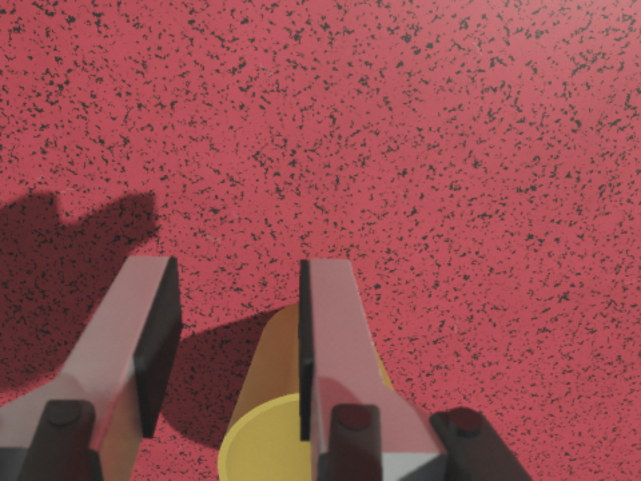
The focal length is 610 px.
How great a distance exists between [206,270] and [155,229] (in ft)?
0.097

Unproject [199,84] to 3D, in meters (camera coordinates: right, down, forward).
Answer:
(-0.047, -0.061, 0.234)

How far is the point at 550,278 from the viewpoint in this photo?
28.0cm

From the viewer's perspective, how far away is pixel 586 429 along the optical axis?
0.323 m

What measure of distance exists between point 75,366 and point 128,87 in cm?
16.5

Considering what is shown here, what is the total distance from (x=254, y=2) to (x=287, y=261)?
11.0 cm

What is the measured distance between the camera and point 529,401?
0.313 m

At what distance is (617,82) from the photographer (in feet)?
0.785

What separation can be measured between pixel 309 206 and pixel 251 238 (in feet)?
0.097

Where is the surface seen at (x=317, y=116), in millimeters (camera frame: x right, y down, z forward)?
(-1, -49, 242)

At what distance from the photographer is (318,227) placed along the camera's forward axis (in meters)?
0.264

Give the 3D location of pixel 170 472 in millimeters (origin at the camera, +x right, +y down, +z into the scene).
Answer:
(-83, 128, 331)

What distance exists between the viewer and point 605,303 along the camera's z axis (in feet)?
0.941

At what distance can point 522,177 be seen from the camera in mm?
256

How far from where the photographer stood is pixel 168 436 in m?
0.319

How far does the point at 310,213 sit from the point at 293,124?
40 mm

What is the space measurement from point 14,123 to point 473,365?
235 millimetres

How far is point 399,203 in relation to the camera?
0.260 meters
